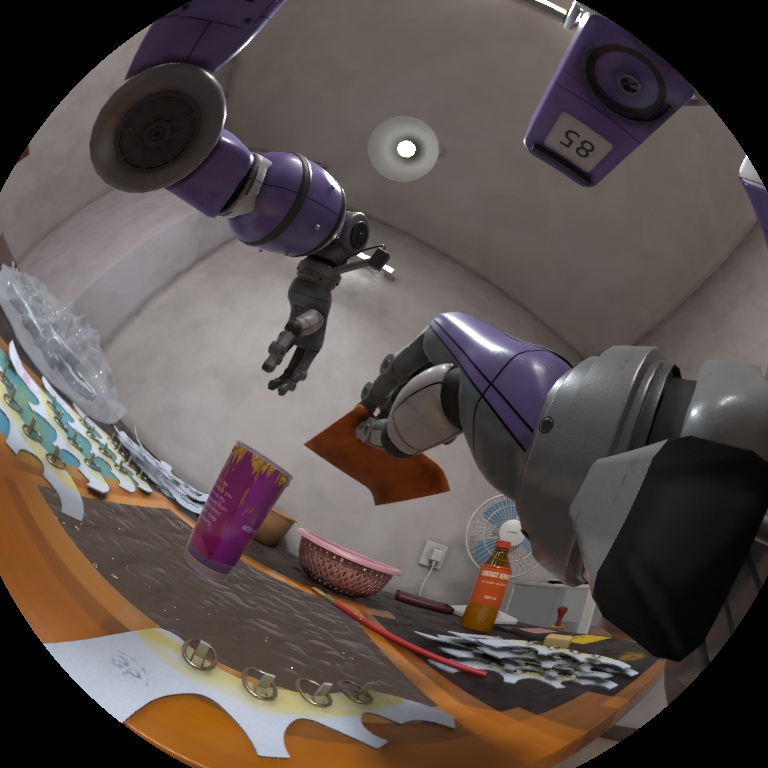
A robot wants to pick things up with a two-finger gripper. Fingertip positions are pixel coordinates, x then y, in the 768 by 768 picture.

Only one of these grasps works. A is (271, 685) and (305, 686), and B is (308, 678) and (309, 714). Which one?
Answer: B

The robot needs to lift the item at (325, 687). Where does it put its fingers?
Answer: [[304, 675], [328, 722]]

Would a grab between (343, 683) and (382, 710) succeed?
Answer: Yes

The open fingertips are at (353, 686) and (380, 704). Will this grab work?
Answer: Yes

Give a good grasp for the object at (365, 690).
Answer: [[340, 699], [378, 691]]

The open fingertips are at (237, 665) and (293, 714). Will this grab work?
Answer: Yes

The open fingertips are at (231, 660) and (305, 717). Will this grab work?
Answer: Yes

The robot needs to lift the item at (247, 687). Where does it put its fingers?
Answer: [[225, 673], [295, 695]]

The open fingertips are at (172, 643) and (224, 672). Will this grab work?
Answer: Yes

